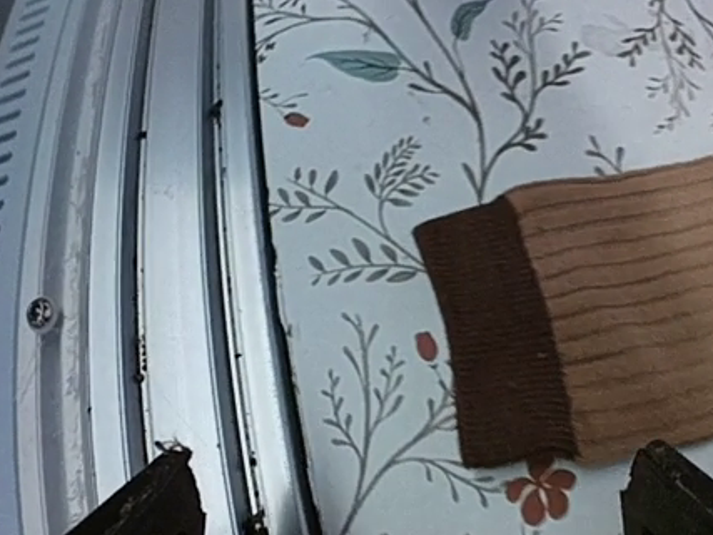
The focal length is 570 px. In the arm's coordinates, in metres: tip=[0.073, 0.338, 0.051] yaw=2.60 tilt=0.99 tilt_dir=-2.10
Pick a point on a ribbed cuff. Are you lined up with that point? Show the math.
Ribbed cuff: pixel (513, 410)
Going straight down, the gripper lands at: (420, 488)
Gap right in the image: about 0.024 m
Gap up in the image: about 0.018 m
Image right, in the arm's axes = (cos(yaw), sin(yaw)) = (cos(2.60), sin(2.60)) = (-0.857, 0.516)
Image up, in the arm's axes = (-sin(yaw), cos(yaw)) = (-0.516, -0.857)
Move = gap right * image right + gap up * image up = 0.024 * (-0.857, 0.516) + 0.018 * (-0.516, -0.857) = (-0.030, -0.003) m
Goal = tip + move = (0.073, 0.338) + (-0.030, -0.003) = (0.043, 0.335) m
Distance to move = sqrt((-0.030)^2 + (-0.003)^2) = 0.030 m
Lined up (within 0.02 m)? 0.030 >= 0.02, so no
